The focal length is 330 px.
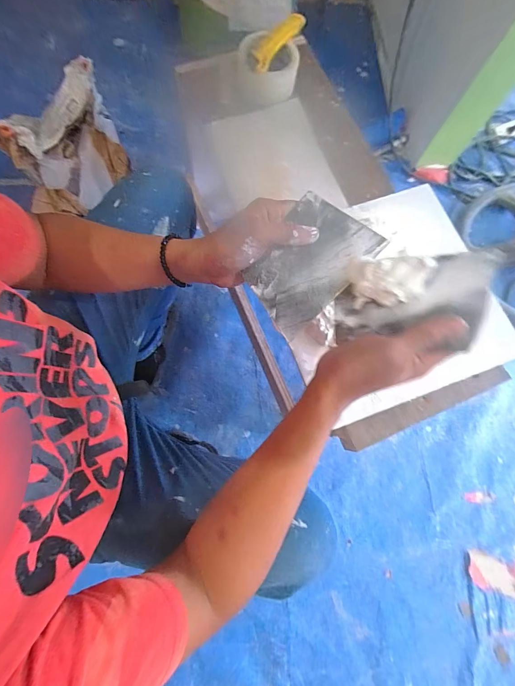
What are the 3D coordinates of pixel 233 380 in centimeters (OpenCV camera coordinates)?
(-6.6, 10.2, 88.4)

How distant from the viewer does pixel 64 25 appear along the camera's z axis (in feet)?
3.410

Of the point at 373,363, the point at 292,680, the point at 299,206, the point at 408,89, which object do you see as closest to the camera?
the point at 373,363

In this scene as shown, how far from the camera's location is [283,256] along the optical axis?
35.7 cm

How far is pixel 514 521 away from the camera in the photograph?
82.9cm

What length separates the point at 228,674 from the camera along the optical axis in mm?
711

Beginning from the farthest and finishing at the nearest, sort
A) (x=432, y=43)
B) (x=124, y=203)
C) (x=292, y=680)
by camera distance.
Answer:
(x=432, y=43)
(x=292, y=680)
(x=124, y=203)

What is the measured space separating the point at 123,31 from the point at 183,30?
211mm

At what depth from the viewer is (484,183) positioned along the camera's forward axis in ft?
3.572

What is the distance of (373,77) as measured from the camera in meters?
1.168

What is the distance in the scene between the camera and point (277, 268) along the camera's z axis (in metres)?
0.356

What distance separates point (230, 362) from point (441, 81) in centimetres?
101.1

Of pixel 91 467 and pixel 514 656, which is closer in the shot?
pixel 91 467

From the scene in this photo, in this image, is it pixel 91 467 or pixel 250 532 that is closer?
pixel 250 532

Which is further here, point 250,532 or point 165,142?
point 165,142

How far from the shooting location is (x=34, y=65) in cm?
101.0

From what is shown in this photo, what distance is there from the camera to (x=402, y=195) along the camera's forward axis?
1.728 feet

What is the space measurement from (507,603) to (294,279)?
0.980 meters

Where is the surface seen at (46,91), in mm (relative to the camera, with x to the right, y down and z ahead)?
(-663, -789, 1023)

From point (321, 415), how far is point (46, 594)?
25.4 centimetres

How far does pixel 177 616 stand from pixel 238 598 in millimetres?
60

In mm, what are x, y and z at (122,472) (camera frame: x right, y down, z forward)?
(-165, 159, 395)

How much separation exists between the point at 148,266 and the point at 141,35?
47.79 inches
